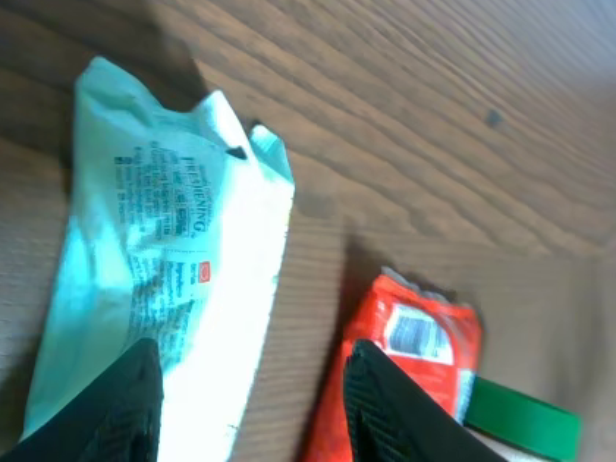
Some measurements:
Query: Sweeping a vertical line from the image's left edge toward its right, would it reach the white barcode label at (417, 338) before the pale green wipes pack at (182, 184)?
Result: No.
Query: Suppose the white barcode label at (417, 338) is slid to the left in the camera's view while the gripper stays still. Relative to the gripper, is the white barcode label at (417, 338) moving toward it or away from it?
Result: Toward it.
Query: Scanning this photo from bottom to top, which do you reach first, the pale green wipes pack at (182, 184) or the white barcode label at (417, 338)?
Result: The white barcode label.
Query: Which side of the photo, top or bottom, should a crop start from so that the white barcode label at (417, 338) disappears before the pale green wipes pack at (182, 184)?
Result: Bottom.
